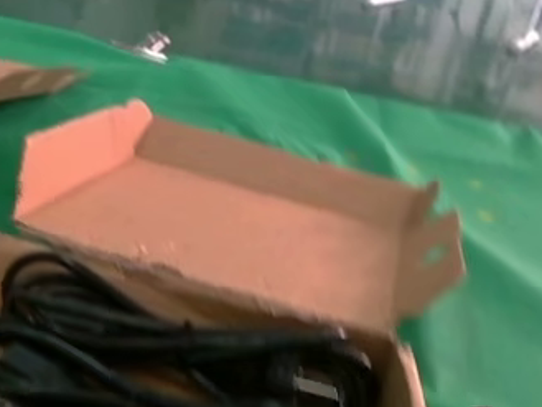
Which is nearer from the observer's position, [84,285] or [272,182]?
[84,285]

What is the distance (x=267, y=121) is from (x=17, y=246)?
31.6 cm

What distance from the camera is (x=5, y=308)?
13.27 inches

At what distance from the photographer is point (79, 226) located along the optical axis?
395 mm

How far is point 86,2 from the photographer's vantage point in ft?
9.355

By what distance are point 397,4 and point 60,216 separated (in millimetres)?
3373

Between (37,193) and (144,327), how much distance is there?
0.440ft

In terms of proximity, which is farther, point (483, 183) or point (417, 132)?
point (417, 132)

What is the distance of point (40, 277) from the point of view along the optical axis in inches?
13.61

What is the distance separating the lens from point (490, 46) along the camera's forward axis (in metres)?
3.107

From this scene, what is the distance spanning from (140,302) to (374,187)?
227 millimetres

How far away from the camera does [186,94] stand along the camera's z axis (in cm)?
64.4

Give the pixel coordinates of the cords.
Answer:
[149,394]

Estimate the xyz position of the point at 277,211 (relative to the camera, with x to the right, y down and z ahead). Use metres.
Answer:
(0.004, 0.006, 0.481)

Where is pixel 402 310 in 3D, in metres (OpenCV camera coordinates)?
(0.070, 0.057, 0.358)

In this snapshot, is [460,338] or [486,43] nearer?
[460,338]

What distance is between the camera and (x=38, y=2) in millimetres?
2785

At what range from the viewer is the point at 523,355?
0.405 meters
